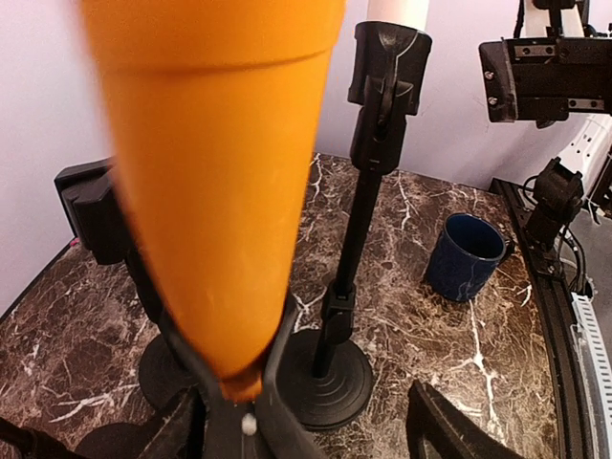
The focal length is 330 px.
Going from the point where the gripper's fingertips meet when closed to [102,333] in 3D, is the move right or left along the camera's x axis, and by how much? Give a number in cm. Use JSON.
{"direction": "left", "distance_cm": 23.1}

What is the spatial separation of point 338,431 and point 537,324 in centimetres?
31.4

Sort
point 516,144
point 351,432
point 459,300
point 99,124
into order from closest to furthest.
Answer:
point 351,432 → point 459,300 → point 99,124 → point 516,144

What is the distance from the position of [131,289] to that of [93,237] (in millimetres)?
276

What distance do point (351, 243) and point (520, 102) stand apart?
0.602ft

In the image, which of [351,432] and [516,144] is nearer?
[351,432]

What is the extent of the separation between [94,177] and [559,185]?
580mm

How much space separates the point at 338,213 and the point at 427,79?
1.152 ft

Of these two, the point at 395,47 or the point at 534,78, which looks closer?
the point at 395,47

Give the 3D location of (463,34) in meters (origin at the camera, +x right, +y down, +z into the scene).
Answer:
(0.324, -0.384, 0.507)

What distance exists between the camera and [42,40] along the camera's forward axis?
11.87 inches

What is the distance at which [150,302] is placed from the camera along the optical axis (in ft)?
0.700

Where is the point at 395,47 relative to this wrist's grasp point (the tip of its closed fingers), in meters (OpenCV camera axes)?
(0.043, -0.140, 0.040)

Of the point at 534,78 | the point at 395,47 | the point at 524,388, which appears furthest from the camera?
the point at 524,388

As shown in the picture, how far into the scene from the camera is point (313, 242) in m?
0.468

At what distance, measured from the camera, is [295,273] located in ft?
1.385

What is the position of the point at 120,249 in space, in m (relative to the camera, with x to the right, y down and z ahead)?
(-0.092, 0.009, 0.152)

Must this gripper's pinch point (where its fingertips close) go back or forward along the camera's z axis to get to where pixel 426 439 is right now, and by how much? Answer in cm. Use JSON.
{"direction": "back", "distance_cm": 3.0}

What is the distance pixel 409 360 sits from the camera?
328 mm

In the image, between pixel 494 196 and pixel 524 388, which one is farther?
pixel 494 196

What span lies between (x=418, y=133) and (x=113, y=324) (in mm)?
667

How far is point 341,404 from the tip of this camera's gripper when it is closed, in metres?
0.214

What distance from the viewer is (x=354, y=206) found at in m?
0.170

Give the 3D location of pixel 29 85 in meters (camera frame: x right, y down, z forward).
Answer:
(-0.364, -0.197, 0.309)

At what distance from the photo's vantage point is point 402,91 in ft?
0.412

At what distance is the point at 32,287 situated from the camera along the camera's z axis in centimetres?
36.2

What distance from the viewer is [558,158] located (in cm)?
40.4
